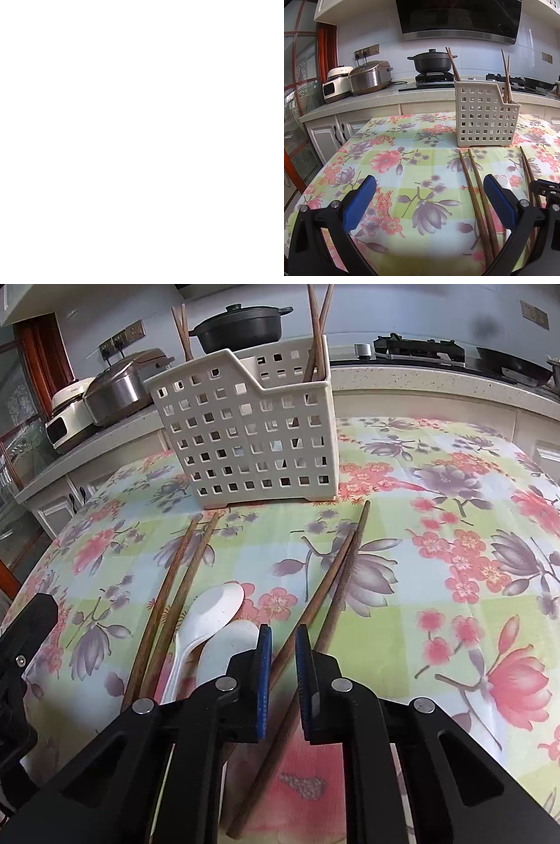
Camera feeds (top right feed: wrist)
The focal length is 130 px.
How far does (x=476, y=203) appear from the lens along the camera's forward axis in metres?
0.16

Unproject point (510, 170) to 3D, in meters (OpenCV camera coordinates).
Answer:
(0.172, 0.063, 0.206)

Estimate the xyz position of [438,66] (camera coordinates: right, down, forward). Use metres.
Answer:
(0.084, -0.390, 0.642)

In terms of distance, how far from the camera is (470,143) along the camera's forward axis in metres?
0.29

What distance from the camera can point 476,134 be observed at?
0.27 metres

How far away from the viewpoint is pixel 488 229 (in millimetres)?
124

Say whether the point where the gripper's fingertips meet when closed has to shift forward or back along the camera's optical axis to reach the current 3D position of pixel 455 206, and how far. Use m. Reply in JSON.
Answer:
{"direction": "forward", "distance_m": 0.039}

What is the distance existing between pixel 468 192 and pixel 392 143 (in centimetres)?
23.7

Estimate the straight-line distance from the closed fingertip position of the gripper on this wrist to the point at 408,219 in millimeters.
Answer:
86

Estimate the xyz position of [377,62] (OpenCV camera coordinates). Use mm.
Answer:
(-298, -492, 718)

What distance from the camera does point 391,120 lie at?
523 mm

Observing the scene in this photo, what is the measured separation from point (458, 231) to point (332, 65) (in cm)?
151.2

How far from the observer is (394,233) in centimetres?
13.8

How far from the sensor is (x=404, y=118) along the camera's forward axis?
51.9 cm

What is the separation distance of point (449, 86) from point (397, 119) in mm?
282

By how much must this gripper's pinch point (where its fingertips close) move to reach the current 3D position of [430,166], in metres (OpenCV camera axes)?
(0.009, 0.019, 0.126)

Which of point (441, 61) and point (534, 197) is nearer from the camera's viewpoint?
point (534, 197)

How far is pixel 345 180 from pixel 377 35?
1183mm

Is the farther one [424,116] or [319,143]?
[319,143]

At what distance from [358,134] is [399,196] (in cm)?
32.8

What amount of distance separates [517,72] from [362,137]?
128.9 cm

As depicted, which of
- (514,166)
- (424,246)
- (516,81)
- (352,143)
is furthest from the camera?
(516,81)

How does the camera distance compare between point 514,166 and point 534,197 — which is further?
point 514,166

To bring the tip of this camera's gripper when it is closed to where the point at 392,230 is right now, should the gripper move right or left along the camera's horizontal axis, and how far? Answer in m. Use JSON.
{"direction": "left", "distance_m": 0.050}

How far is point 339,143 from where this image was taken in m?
0.69

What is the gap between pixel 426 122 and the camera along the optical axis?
1.513 feet

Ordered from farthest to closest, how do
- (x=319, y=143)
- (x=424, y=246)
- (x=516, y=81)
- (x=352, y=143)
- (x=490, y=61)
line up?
1. (x=490, y=61)
2. (x=319, y=143)
3. (x=516, y=81)
4. (x=352, y=143)
5. (x=424, y=246)
